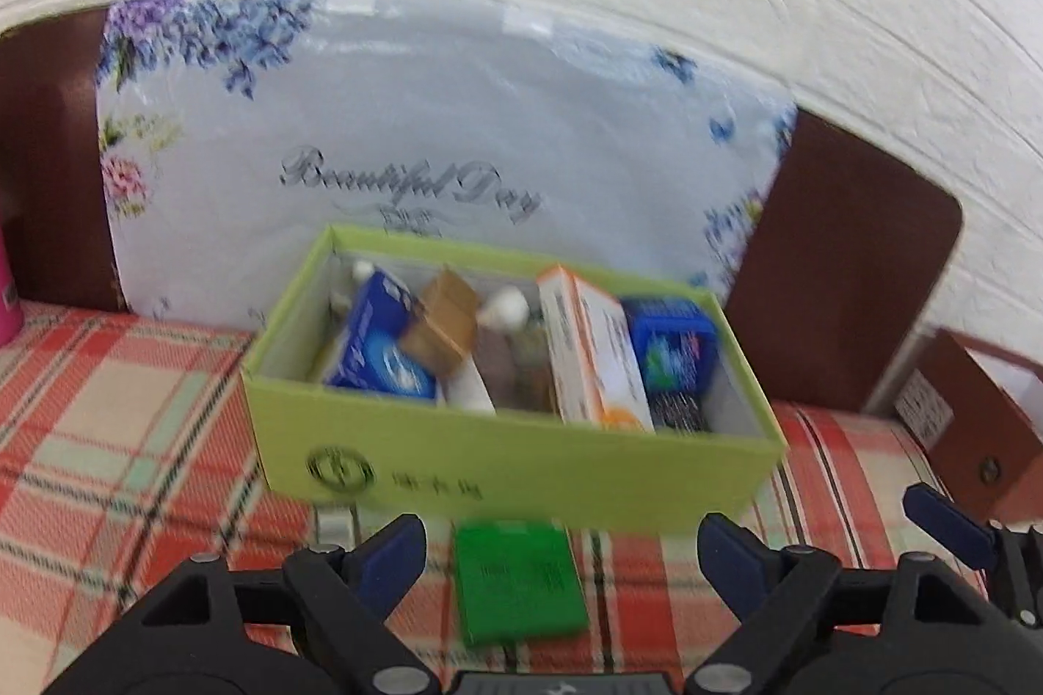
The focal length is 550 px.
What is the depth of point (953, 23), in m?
0.270
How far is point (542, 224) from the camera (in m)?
0.350
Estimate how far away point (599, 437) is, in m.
0.250
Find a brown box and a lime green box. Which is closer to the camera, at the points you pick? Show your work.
Brown box: at (440, 337), depth ≈ 27.0 cm
Lime green box: at (329, 447), depth ≈ 24.6 cm
Compare the depths: 24.6 < 27.0
Closer: lime green box
